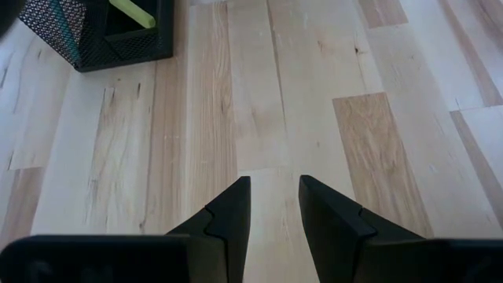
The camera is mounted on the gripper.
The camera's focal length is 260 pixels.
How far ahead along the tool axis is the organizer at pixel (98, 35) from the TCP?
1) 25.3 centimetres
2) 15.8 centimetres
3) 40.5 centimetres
2
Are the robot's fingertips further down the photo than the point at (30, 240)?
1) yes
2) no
2
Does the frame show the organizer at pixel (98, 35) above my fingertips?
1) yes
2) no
1
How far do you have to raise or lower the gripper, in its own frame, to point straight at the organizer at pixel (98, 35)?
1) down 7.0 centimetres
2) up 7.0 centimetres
2
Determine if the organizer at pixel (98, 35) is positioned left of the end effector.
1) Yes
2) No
1
